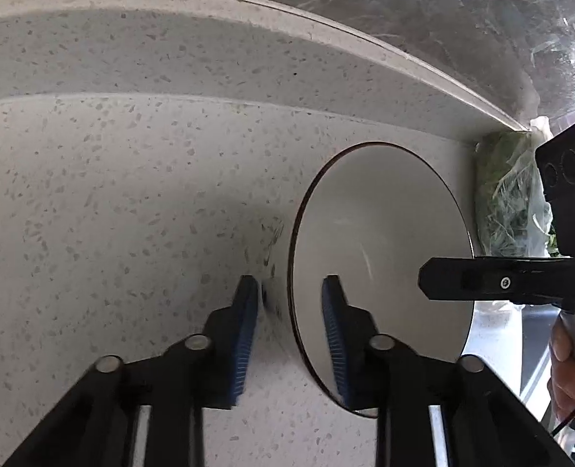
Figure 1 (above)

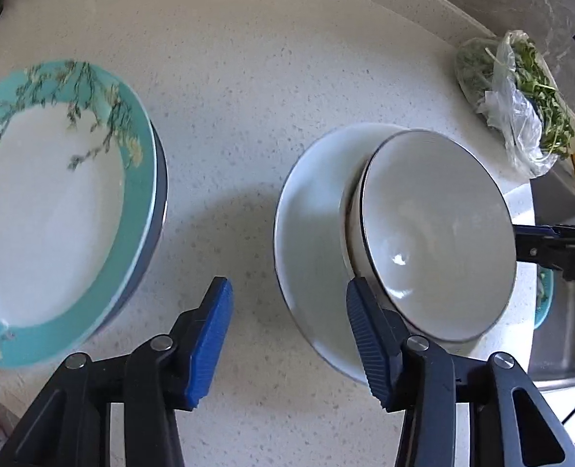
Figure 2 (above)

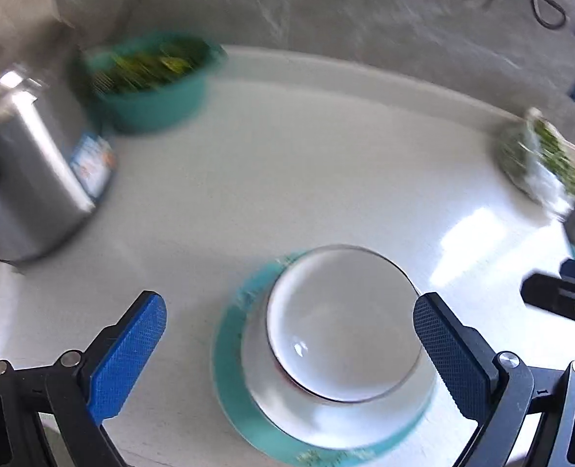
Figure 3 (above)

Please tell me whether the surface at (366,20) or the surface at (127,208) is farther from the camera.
The surface at (366,20) is more distant.
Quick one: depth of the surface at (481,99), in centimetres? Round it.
I'd estimate 44 cm.
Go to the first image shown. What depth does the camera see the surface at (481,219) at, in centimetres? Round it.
Close to 31 cm.
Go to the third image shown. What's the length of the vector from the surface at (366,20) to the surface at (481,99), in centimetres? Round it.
Somewhere around 26 cm.
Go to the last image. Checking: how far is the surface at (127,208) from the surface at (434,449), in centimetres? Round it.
Roughly 41 cm in a straight line.
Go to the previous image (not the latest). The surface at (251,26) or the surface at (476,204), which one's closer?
That's the surface at (476,204).
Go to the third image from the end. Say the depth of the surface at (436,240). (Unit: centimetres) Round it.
The surface at (436,240) sits about 18 cm away.
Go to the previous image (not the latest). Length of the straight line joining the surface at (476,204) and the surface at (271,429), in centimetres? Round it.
19 cm or so.
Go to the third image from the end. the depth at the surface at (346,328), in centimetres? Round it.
About 9 cm.
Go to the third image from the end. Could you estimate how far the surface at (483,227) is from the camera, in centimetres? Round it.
Its depth is about 30 cm.
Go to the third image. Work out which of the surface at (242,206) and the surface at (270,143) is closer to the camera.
Going with the surface at (242,206).
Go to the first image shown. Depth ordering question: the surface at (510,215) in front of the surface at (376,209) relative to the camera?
no
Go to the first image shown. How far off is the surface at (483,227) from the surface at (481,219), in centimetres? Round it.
Approximately 1 cm.
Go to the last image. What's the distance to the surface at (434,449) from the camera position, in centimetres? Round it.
The camera is 21 cm from the surface at (434,449).
